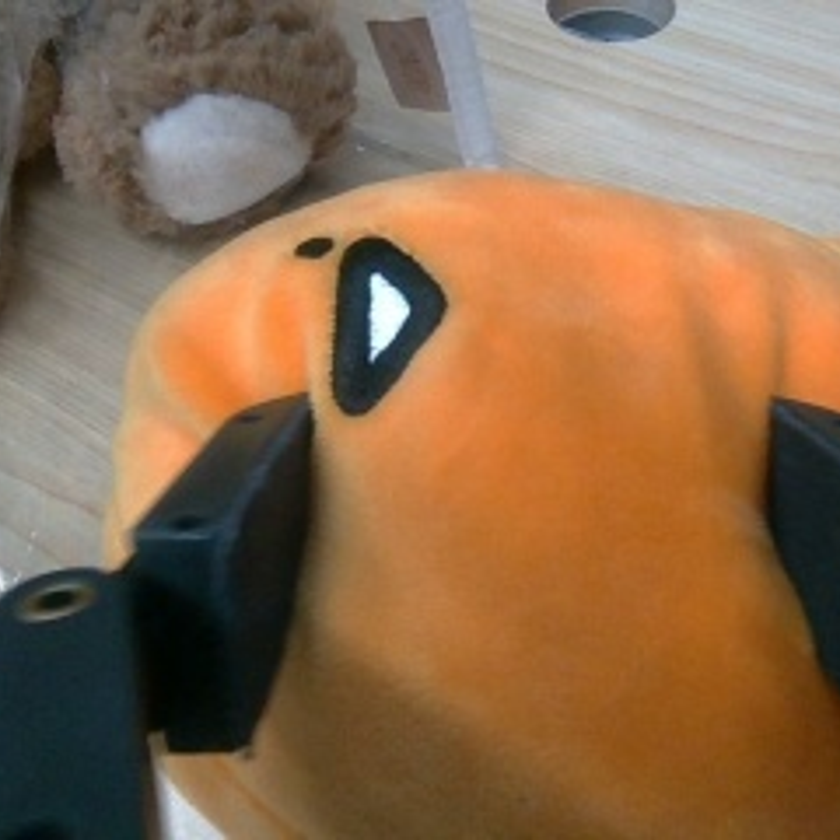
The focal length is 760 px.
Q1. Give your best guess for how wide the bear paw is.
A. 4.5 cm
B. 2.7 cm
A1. A

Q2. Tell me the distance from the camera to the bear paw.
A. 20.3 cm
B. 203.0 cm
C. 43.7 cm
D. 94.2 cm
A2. A

